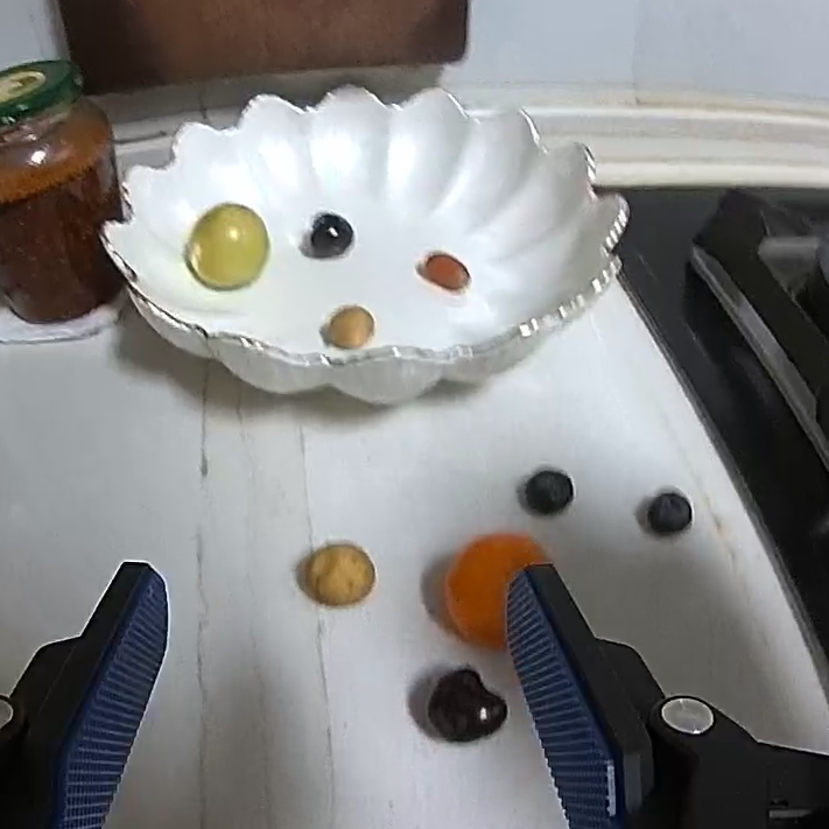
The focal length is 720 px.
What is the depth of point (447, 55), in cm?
44.7
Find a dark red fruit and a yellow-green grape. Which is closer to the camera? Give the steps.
Dark red fruit: at (462, 704), depth ≈ 23.4 cm
Yellow-green grape: at (229, 244), depth ≈ 40.0 cm
Comparison: 23.4 < 40.0
Closer to the camera: dark red fruit
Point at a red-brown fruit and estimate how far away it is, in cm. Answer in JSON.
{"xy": [447, 269], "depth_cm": 40.8}
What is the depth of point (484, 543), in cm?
26.6
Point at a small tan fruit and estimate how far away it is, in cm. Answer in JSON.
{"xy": [348, 328], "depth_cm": 37.3}
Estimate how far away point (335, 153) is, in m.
0.490
